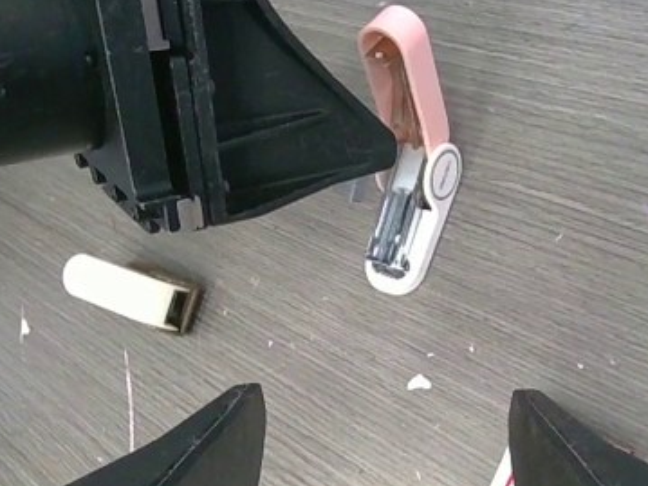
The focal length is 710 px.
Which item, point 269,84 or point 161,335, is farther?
point 161,335

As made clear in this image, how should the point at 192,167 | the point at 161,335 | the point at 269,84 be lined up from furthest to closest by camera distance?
the point at 161,335
the point at 269,84
the point at 192,167

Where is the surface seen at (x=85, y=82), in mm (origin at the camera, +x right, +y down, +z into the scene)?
(-59, -39, 188)

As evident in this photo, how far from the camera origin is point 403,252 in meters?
0.30

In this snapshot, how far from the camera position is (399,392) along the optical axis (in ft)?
0.96

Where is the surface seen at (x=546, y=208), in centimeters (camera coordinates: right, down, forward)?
(8.8, -1.4, 27.8)

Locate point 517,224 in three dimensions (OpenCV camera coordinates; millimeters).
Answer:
(78, -7, 283)

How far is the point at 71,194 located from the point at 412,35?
0.915 ft

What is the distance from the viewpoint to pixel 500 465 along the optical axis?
0.25m

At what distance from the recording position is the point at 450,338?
0.29 m

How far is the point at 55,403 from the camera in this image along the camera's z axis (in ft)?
1.39

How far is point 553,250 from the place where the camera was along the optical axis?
27.2cm

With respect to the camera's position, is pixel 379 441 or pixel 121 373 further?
pixel 121 373

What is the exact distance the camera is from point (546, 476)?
10.8cm

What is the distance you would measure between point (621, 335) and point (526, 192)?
0.07 m

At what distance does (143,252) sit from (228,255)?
0.211 feet

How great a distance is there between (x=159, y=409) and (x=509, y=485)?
0.20 m

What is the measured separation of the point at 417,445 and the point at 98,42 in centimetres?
18.8

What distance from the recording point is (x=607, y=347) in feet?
0.82

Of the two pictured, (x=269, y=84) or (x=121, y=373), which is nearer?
(x=269, y=84)

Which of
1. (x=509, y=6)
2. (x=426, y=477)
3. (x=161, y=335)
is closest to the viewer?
(x=426, y=477)

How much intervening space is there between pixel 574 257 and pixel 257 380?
0.524 ft

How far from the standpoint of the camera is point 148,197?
0.632 ft
